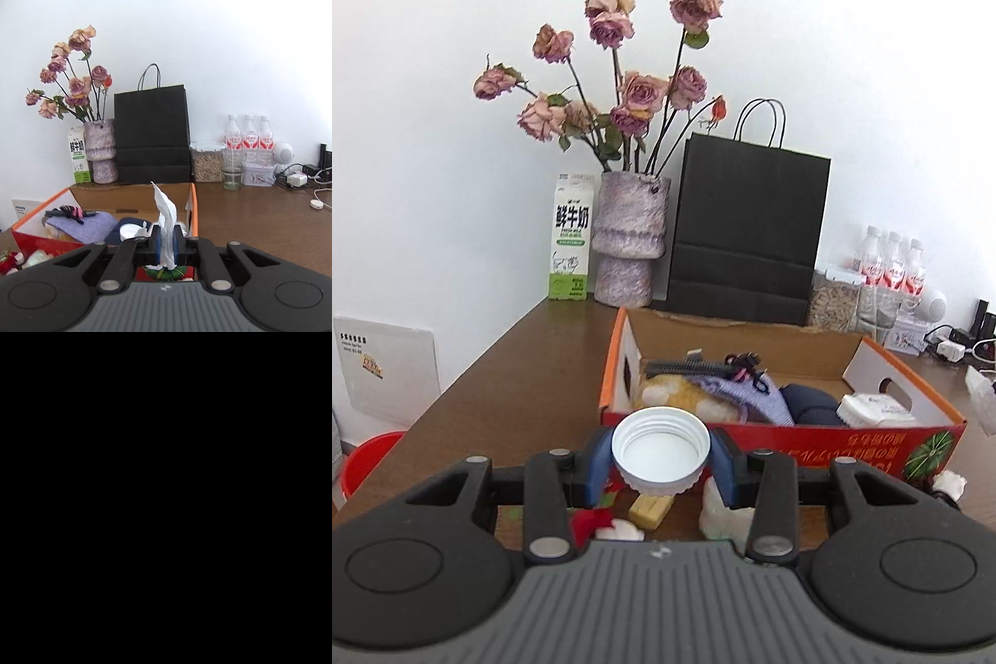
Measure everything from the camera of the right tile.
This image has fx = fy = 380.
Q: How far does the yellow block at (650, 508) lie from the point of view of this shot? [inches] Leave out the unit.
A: 9.4
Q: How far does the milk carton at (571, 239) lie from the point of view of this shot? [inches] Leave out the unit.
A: 26.1
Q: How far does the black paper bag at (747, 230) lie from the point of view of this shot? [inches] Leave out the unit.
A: 25.0
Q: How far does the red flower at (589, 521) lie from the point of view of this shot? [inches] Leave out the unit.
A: 8.0
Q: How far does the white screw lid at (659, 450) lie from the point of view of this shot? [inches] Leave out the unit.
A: 5.2
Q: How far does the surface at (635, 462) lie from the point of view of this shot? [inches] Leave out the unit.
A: 5.0
